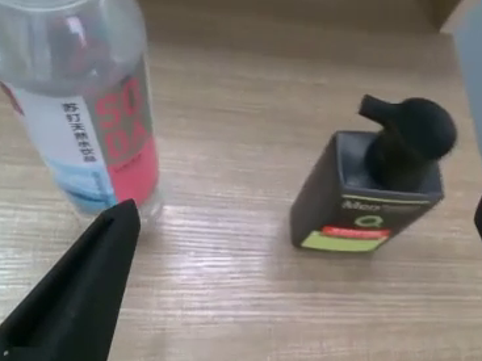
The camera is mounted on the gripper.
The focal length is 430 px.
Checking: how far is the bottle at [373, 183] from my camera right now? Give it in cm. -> Maybe 21.0cm.
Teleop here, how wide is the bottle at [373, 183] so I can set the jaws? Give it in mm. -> I'd put it at 65mm.
